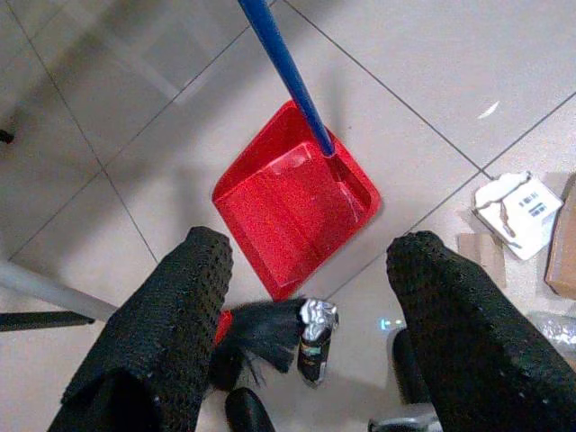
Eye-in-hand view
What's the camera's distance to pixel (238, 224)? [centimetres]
~68.7cm
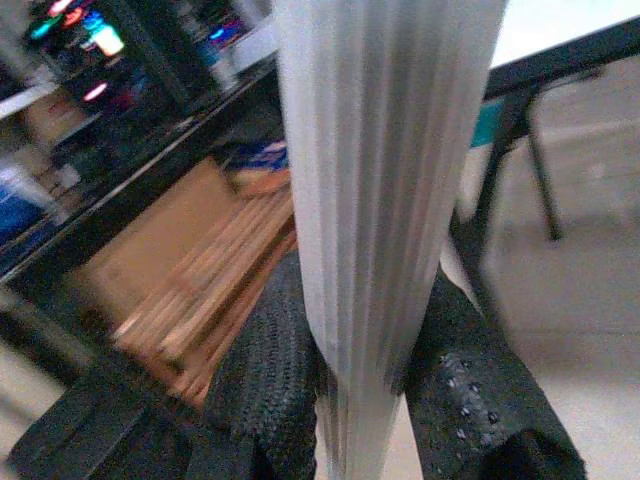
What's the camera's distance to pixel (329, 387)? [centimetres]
~7.3cm
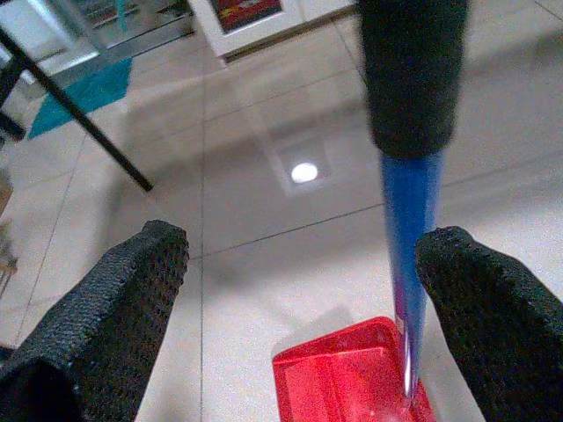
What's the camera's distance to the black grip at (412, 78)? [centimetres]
~7.8cm
